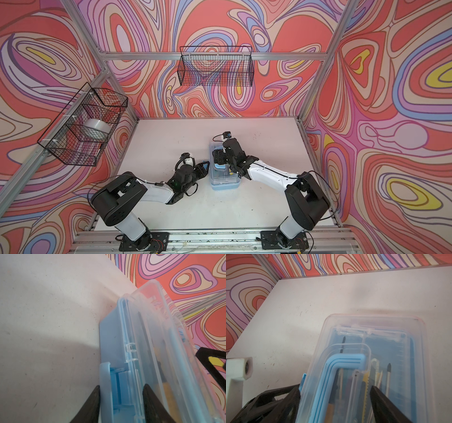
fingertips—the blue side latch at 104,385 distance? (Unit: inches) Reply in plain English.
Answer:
approx 0.8 inches
